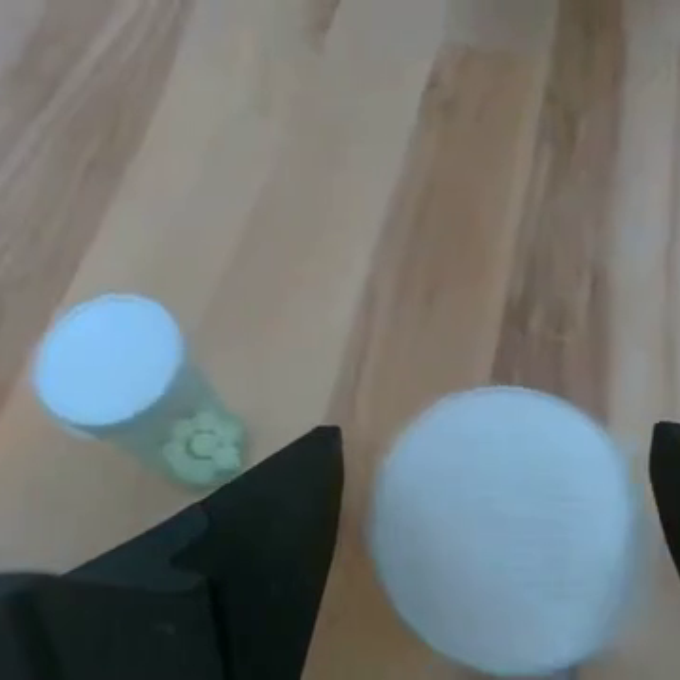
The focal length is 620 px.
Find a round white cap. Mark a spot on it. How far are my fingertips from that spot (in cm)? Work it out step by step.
Where the fingertips would meet: pixel (479, 447), depth: about 10.9 cm
Round white cap: pixel (108, 357), depth: about 11.1 cm
Forward = object depth - fingertip depth = 11.1 - 10.9 = 0.2 cm
Right of the fingertips: about -6.7 cm
Down from the fingertips: about -1.6 cm
Straight-line distance = sqrt(forward^2 + right^2 + down^2) = sqrt(0.2^2 + (-6.7)^2 + (-1.6)^2) = 6.9 cm
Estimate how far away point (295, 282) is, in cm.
19.0
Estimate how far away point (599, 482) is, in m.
0.094
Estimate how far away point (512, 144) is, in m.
0.219
